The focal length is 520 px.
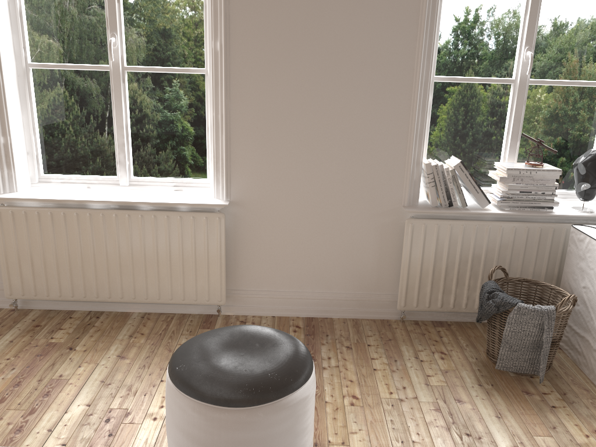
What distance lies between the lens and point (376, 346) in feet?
8.72

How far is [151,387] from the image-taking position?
226 centimetres

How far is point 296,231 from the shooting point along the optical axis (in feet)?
9.24

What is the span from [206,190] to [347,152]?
83 centimetres

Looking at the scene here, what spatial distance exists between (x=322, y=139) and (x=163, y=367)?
1364 mm

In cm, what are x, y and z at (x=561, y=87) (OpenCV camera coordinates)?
(143, -74, 280)

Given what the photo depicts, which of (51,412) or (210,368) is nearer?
(210,368)

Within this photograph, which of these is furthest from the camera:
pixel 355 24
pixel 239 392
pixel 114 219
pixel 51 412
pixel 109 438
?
pixel 114 219

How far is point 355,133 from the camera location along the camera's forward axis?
266 cm

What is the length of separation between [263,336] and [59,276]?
152 centimetres

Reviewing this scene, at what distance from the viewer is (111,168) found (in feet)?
9.61

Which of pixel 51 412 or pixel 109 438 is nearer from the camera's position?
pixel 109 438

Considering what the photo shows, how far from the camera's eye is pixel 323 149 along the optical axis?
2.69 metres

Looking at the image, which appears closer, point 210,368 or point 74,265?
point 210,368

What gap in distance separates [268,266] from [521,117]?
5.26 ft

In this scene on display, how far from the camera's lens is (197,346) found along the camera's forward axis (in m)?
1.78

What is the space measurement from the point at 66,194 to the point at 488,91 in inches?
92.2

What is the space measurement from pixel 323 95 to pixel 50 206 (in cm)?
156

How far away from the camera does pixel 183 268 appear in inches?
110

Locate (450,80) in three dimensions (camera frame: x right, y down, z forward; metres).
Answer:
(0.82, -0.77, 2.77)

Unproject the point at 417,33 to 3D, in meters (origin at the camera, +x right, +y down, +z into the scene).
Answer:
(0.58, -0.93, 2.52)

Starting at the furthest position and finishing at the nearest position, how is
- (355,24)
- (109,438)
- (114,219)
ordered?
(114,219)
(355,24)
(109,438)

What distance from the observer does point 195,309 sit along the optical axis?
2.94 meters
